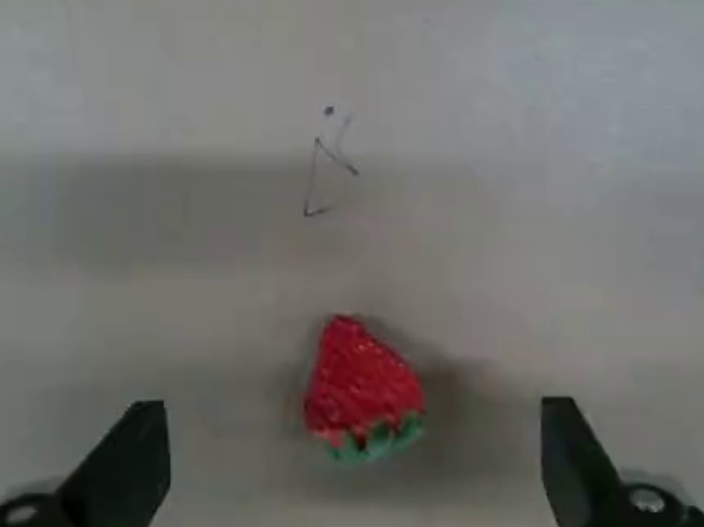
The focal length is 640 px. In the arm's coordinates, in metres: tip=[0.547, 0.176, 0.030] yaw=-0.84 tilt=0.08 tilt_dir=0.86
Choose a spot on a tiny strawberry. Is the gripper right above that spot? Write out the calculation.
Tiny strawberry: at (361, 390)
Spot straight below the gripper: (361, 396)
Error right in the image ≈ 0.000 m
Error up in the image ≈ 0.001 m
Image right, in the arm's axes = (cos(yaw), sin(yaw)) = (cos(-0.84), sin(-0.84)) = (0.667, -0.745)
Image up, in the arm's axes = (-sin(yaw), cos(yaw)) = (0.745, 0.667)
Move = error right * image right + error up * image up = 0.000 * (0.667, -0.745) + 0.001 * (0.745, 0.667) = (0.001, 0.001) m
Target = tip + move = (0.547, 0.176) + (0.001, 0.001) = (0.548, 0.177) m
Length of the move = sqrt(0.001^2 + 0.001^2) = 0.001 m
Lined up (within 0.02 m)? 0.001 < 0.02, so yes
